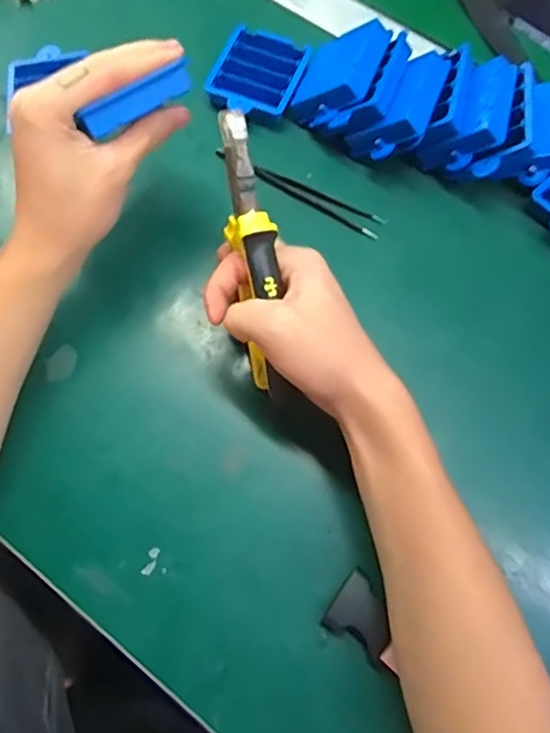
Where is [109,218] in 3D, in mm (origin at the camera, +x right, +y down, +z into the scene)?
(-96, -85, 339)

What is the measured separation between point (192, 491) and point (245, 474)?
0.116 feet

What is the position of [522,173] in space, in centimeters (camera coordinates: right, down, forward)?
(17.6, -13.7, 42.6)

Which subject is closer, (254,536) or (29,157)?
(29,157)

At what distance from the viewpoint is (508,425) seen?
0.40 metres

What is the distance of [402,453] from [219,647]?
158mm

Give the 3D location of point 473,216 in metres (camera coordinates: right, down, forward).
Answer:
(0.144, -0.109, 0.435)

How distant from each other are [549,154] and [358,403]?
0.24 metres

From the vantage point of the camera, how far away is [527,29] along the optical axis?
0.48 meters

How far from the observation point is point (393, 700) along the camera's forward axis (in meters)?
0.32

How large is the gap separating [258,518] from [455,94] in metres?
0.31

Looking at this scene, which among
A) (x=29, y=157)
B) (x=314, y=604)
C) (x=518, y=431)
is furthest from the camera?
(x=518, y=431)

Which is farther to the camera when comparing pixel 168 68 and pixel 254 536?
pixel 254 536

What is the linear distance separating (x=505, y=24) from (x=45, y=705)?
2.218 ft

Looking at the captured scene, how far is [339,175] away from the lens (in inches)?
17.62

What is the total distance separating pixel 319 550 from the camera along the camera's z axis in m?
0.36

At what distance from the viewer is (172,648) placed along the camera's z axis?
1.120 feet

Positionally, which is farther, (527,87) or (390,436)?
(527,87)

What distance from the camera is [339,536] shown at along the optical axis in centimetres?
36.0

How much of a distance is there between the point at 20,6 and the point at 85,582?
460 mm

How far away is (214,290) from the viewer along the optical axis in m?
0.34

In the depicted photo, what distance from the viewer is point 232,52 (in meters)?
0.46

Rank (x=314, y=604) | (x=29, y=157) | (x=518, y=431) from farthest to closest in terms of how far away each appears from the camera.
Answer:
(x=518, y=431)
(x=314, y=604)
(x=29, y=157)
